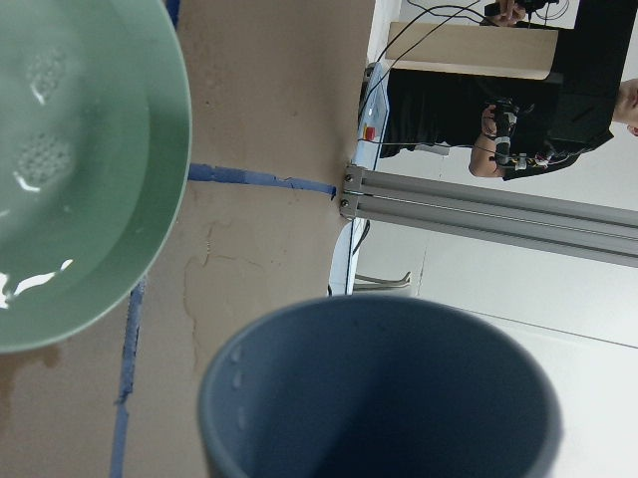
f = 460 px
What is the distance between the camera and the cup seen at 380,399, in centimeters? 15.4 centimeters
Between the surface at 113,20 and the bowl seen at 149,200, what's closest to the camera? the surface at 113,20
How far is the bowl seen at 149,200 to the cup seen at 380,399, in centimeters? 11.7 centimeters
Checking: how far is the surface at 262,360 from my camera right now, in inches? 5.3 inches
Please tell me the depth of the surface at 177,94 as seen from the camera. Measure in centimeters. 17.7 centimeters
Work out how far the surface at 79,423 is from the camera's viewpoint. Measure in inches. 8.7 inches
